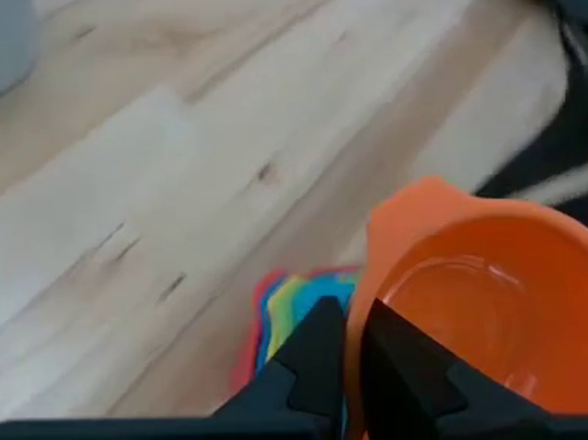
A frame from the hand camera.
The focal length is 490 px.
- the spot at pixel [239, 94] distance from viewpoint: 0.28 meters
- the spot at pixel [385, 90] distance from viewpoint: 0.32 meters
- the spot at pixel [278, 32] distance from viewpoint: 0.30 meters
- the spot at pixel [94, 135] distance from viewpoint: 0.24 meters
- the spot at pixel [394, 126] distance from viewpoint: 0.31 meters
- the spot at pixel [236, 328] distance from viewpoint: 0.22 meters
